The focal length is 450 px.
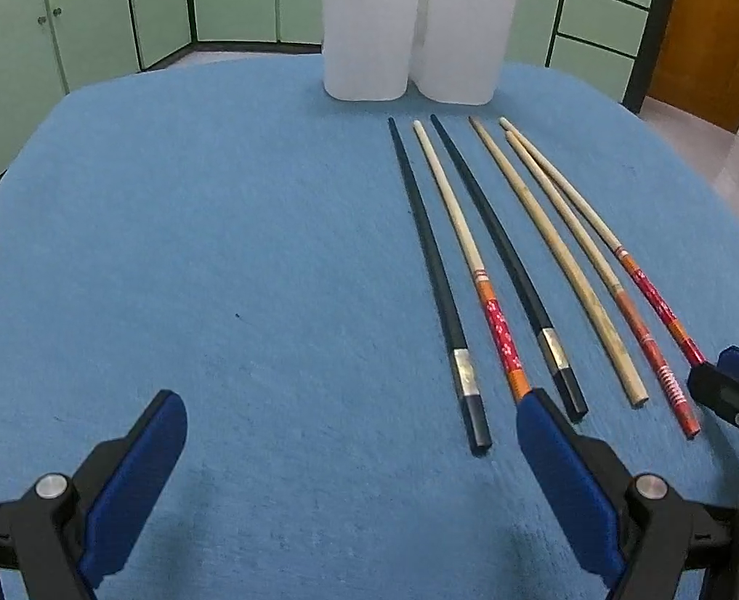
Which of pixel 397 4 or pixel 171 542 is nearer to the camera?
pixel 171 542

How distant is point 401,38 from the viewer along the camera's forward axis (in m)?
0.282

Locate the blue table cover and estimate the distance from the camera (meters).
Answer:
[205,274], 0.191 meters

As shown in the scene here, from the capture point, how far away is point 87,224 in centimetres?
21.0

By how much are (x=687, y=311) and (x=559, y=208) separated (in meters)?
0.095

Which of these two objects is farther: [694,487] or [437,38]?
[437,38]

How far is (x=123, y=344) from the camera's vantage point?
163 millimetres

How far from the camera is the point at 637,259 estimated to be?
0.219 metres

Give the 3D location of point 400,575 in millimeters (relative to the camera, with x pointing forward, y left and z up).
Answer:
(116, -10, -83)

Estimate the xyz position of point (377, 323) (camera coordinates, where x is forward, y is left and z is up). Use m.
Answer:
(0.180, -0.003, -0.009)

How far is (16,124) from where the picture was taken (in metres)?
1.005

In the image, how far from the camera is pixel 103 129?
283mm

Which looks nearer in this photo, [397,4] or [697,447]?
[697,447]

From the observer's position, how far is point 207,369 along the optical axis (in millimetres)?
160

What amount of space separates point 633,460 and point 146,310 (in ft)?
0.682

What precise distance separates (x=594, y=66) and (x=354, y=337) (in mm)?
1898

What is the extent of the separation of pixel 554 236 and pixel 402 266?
3.33 inches

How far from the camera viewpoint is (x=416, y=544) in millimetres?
123
